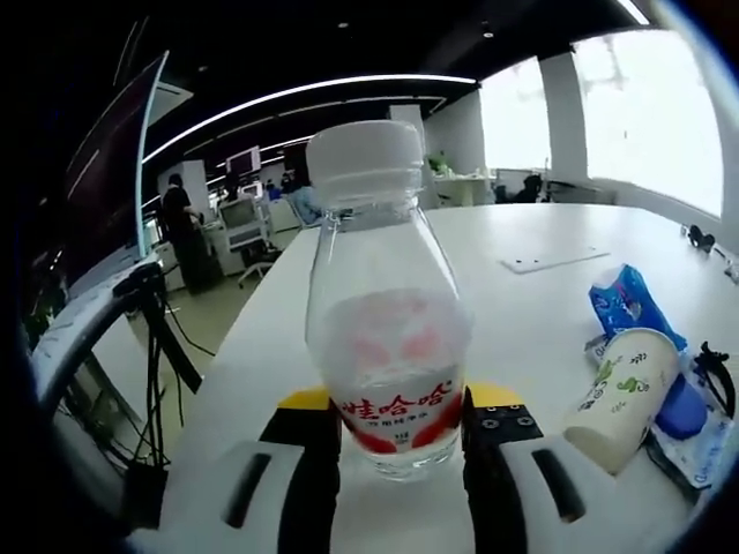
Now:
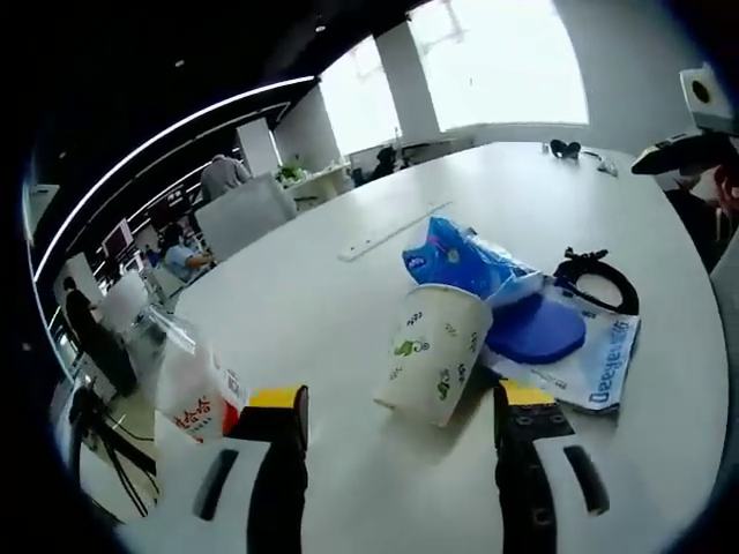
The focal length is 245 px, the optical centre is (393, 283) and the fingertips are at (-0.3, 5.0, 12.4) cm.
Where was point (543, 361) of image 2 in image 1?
[677, 436]
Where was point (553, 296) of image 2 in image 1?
[691, 381]
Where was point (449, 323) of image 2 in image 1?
[663, 372]
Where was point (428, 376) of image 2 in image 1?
[640, 418]
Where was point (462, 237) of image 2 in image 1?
[650, 295]
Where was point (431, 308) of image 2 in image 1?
[652, 353]
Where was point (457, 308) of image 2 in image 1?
[667, 361]
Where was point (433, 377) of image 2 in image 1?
[642, 421]
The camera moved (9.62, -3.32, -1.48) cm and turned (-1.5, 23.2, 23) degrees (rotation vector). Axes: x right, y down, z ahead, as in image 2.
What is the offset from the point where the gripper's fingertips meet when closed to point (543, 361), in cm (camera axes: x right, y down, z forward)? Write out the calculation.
In image 1: (677, 436)
Lens distortion: noticeable, but triangulation still works here
With the camera's turn undone = (677, 436) rotated by (1.5, -23.2, -23) degrees = (534, 315)
Shift in y = 315 - 361 = -46 px
Pixels from centre = 315 - 283 = 32 px
Depth = (focal length * move down - pixels from centre * move ahead) / shift = (245 * (-3.32) - 32 * (-1.48)) / (-46) = (-813.4 - (-47.36)) / (-46) = -766.04 / (-46) = 16.7 cm
Right of the camera ~ 12.3 cm
Down from the camera ~ 6.4 cm
Offset = (right, down, depth) - fingertips = (12.3, 6.4, 16.7) - (-0.3, 5.0, 12.4) = (12.6, 1.4, 4.3) cm
Is that point where the fingertips would close? no
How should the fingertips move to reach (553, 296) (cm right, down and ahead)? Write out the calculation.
In image 1: (691, 381)
Lens distortion: too large to triangulate
Depth ~ 20.8 cm
Right of the camera ~ 16.1 cm
Down from the camera ~ 1.2 cm
Offset = (right, down, depth) - fingertips = (16.1, 1.2, 20.8) - (-0.3, 5.0, 12.4) = (16.4, -3.8, 8.4) cm
Is that point where the fingertips would close? no
